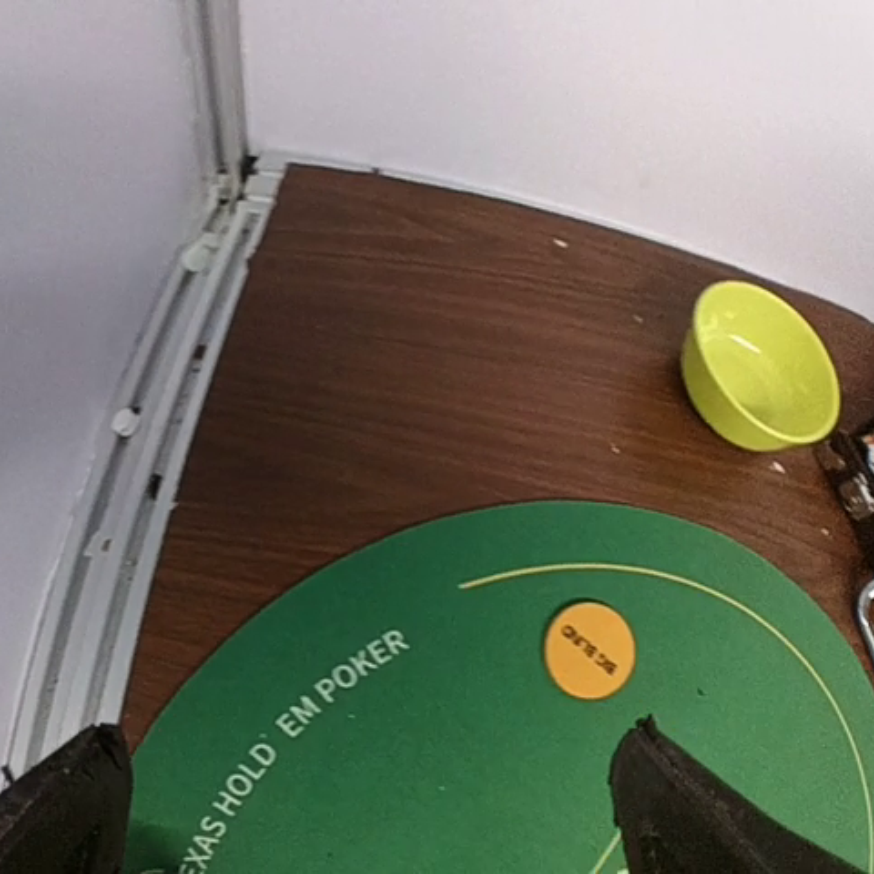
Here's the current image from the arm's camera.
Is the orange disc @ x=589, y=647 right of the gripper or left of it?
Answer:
Easy: right.
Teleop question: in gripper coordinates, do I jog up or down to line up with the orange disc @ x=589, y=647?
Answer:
Move the gripper down.
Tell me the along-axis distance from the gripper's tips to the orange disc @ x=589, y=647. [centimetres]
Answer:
That'd be 15.4 cm.
